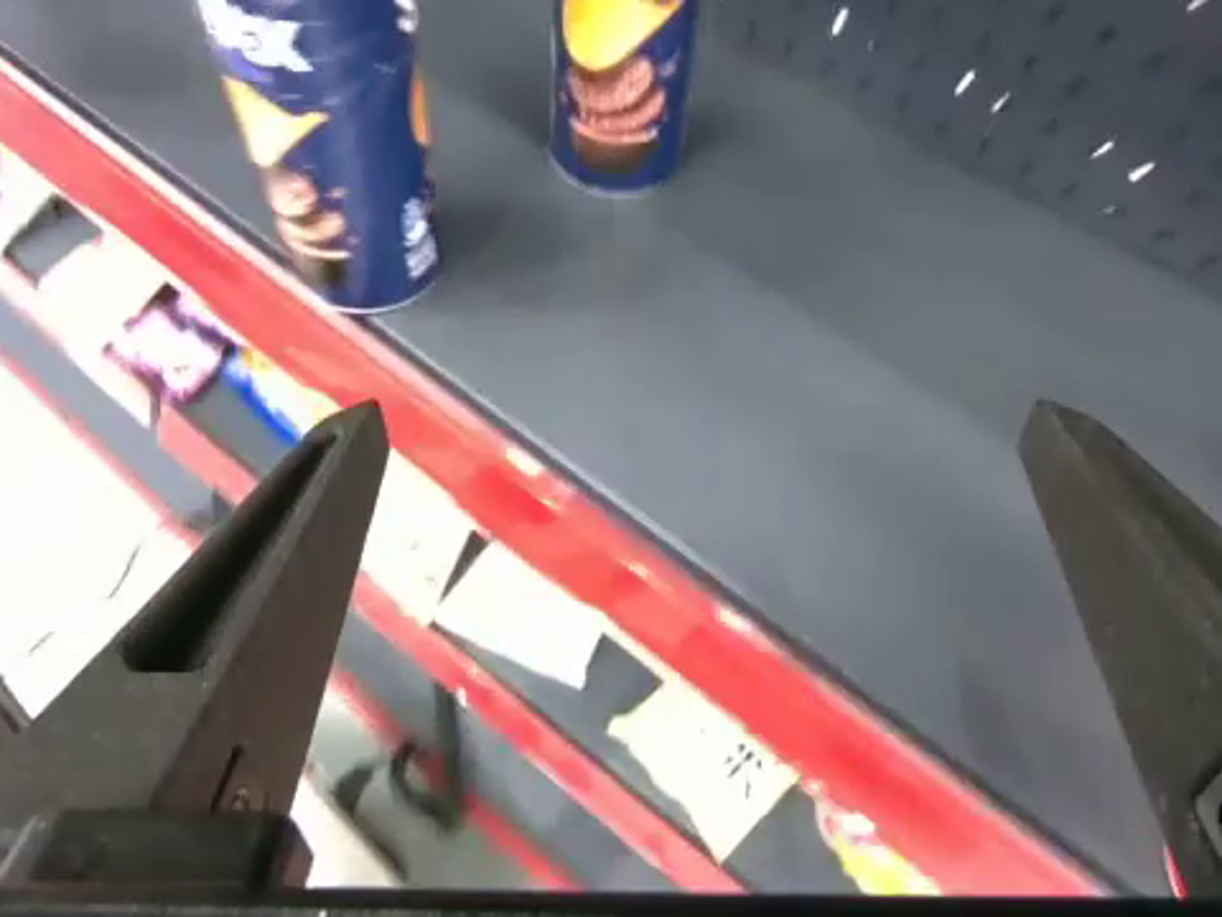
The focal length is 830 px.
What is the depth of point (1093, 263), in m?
0.425
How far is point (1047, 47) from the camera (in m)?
0.398
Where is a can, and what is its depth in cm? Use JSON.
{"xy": [319, 67], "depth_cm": 25.9}
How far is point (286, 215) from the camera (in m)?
0.318
